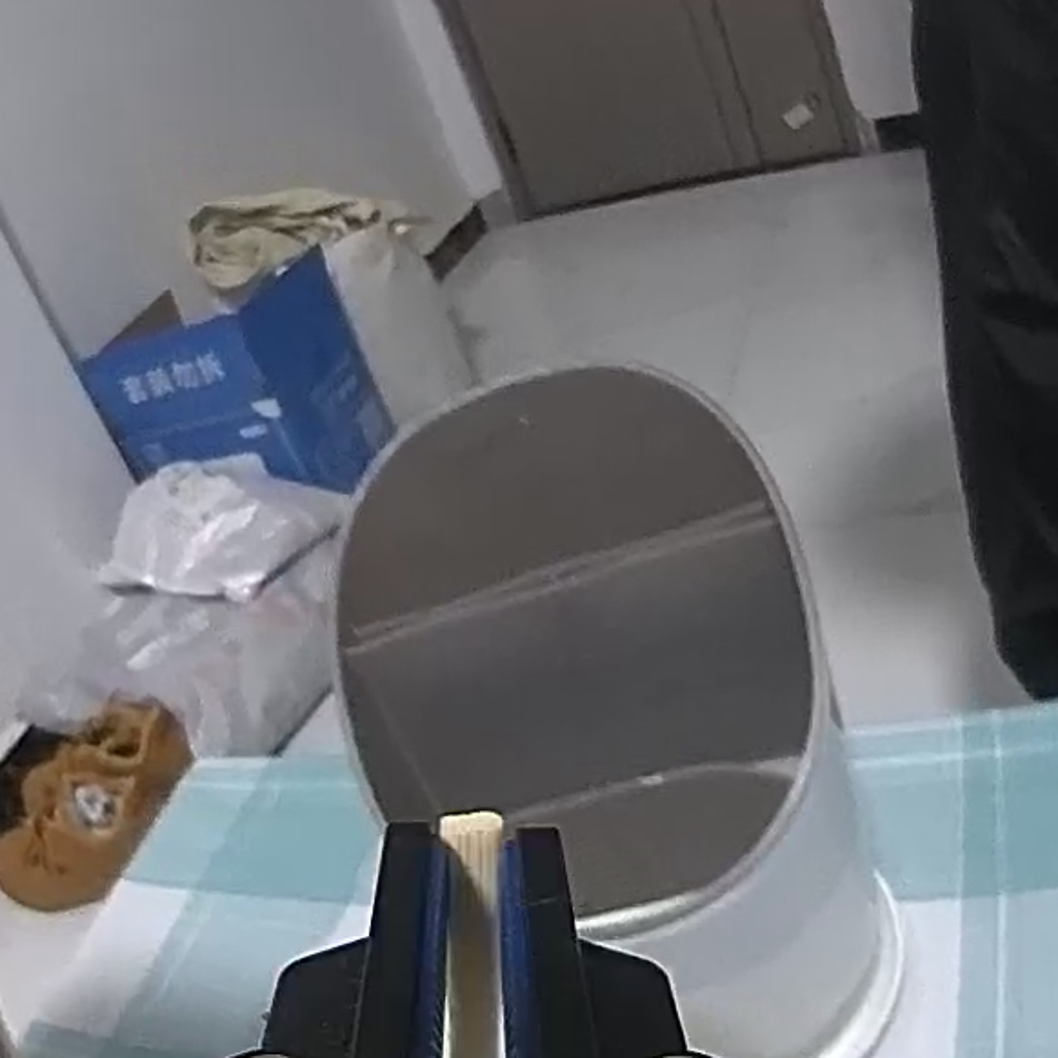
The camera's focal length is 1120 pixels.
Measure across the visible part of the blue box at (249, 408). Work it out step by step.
True span ≈ 34.3 cm
Endpoints: (132, 464), (360, 356)
Span in pixels = √((360 − 132)² + (464 − 356)²) = 252 px
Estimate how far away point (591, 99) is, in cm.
238.6
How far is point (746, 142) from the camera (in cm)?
232.9
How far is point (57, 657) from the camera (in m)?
1.312
